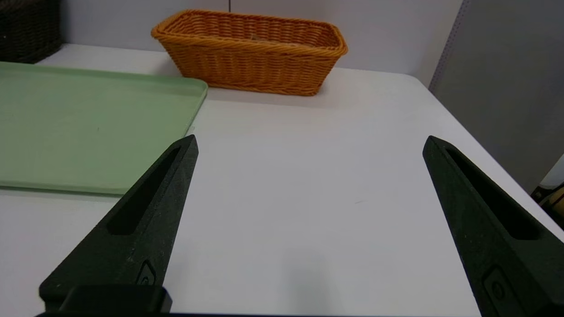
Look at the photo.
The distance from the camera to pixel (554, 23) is 0.570 m.
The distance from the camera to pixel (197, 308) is 0.200 m.
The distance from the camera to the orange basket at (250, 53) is 0.430 m.
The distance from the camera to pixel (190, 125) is 0.385 m.
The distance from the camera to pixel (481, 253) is 0.080 m.
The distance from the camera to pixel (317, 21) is 0.565 m.
